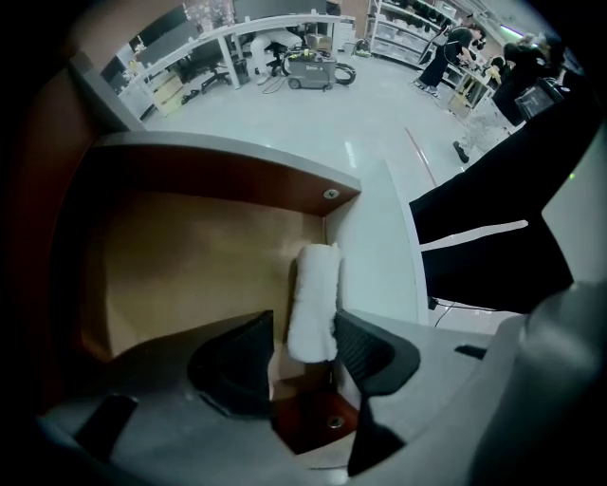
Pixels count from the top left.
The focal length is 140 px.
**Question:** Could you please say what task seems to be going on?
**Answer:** The gripper seems to be picking up a rolled white cloth from a drawer or placing it there.

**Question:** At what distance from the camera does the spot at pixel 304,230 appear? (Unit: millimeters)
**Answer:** 139 mm

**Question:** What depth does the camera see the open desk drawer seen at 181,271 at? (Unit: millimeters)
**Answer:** 86 mm

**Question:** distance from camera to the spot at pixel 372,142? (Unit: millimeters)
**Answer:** 835 mm

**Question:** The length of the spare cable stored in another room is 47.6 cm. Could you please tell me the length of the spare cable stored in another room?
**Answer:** 47.6 cm

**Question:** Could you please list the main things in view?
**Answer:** There is an open drawer, a rolled white cloth, black-tipped gripper jaws, desks, shelves, a wheeled machine on the floor and some people.

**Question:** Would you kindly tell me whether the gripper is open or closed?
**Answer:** It is at least partly open.

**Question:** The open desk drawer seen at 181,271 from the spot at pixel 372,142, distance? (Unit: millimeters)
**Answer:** 1174 mm

